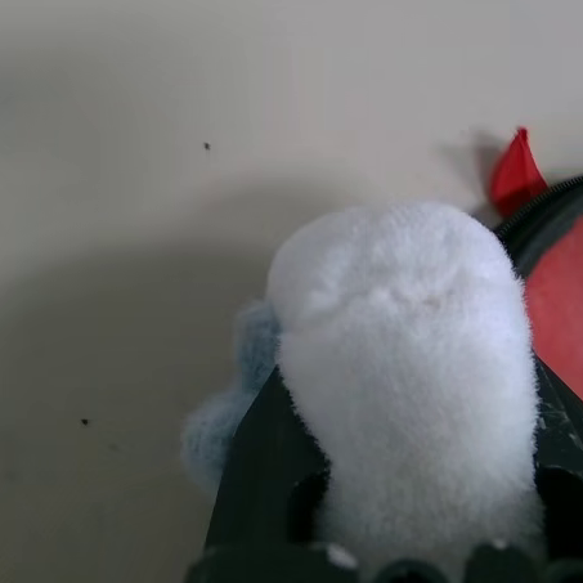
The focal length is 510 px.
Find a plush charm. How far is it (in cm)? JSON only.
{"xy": [406, 360], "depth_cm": 6.4}
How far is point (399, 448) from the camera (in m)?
0.063
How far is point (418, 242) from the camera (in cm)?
7.4
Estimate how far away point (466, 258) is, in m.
0.075
